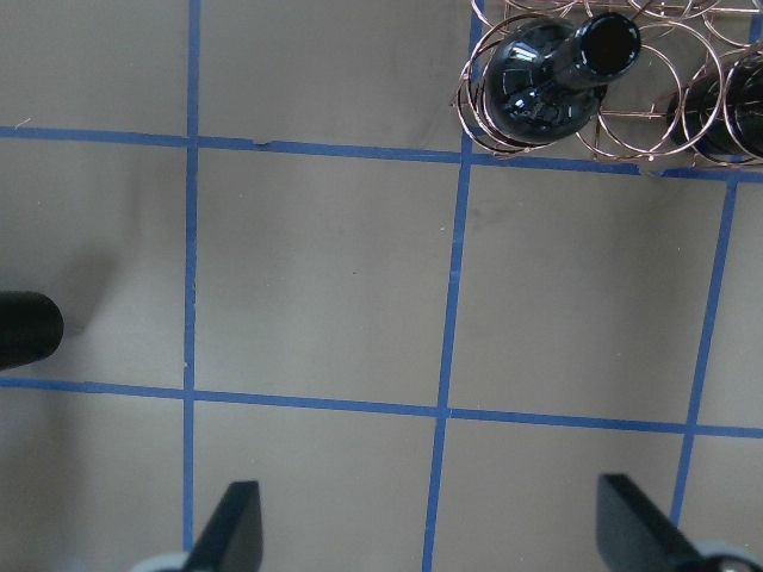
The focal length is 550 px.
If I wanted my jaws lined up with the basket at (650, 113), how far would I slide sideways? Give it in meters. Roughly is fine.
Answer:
right 0.22
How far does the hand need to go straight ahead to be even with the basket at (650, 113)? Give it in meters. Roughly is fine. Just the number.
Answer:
0.33
